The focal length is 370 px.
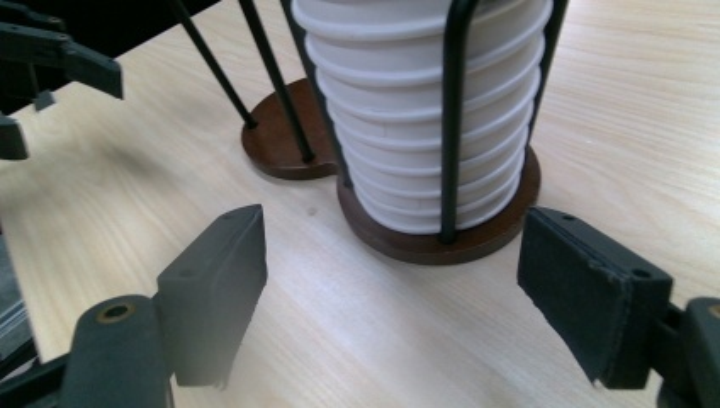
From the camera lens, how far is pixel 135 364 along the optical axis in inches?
2.03

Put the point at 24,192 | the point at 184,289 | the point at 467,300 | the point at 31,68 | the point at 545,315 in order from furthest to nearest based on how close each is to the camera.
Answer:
the point at 24,192 → the point at 31,68 → the point at 467,300 → the point at 545,315 → the point at 184,289

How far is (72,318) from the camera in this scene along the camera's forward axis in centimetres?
20.2

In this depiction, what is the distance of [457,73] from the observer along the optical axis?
0.332ft

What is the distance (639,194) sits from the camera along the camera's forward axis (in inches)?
7.00

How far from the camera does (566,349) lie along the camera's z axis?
0.141m

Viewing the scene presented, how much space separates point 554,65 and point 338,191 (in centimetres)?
18.1

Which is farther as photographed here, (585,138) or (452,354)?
(585,138)

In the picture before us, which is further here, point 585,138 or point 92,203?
point 92,203

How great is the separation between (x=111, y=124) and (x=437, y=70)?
348 millimetres

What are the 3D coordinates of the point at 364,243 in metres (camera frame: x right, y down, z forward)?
(0.003, 0.021, 0.192)

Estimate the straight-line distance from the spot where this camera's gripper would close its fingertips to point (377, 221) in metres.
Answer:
0.073

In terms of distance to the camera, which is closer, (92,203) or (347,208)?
(347,208)

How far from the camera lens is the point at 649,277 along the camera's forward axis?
2.54 inches

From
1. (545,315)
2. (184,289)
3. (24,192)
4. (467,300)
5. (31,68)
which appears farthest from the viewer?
(24,192)

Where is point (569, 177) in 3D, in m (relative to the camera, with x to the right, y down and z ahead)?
(0.111, -0.014, 0.194)

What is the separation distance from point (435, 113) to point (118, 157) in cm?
28.8

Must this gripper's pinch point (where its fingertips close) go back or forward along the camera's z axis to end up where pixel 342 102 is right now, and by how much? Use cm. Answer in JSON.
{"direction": "forward", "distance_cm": 2.2}

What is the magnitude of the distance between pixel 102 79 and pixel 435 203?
0.767 feet

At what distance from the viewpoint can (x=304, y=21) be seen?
0.118 m

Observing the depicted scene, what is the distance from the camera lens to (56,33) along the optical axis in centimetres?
24.0

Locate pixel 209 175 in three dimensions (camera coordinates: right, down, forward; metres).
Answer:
(-0.104, -0.019, 0.258)

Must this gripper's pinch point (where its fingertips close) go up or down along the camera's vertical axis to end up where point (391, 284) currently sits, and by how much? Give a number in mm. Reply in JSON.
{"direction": "down", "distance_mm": 32}

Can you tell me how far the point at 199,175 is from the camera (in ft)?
0.854

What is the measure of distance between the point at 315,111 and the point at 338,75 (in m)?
0.142

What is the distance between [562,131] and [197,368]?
221 mm

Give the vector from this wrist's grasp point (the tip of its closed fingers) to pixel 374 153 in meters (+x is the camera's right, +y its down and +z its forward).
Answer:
(-0.003, -0.026, 0.033)
